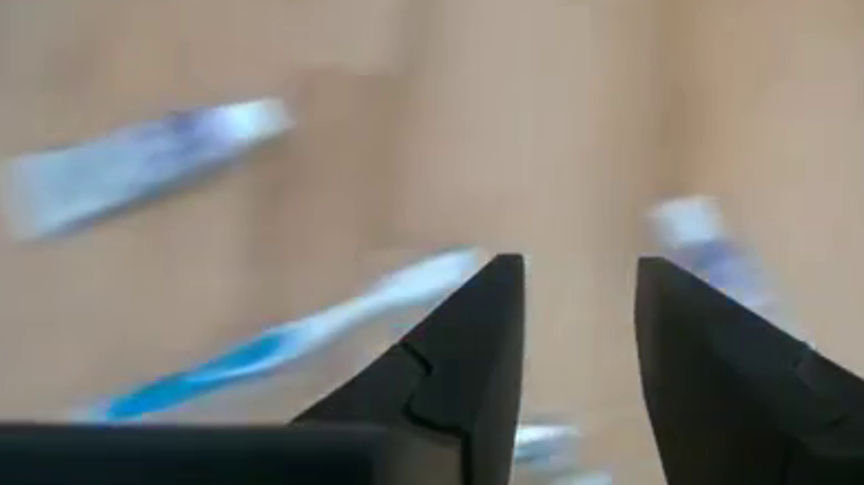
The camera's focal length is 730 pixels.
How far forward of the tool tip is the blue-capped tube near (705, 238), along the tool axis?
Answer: About 16.7 cm.
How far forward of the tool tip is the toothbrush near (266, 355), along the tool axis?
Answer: About 12.9 cm.
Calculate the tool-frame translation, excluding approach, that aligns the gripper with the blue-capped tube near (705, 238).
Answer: 6.2 cm to the right, then 7.7 cm down.
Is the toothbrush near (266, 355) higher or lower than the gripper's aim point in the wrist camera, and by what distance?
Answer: 10.7 cm down.
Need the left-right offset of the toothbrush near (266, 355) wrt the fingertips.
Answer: 10.7 cm to the left.
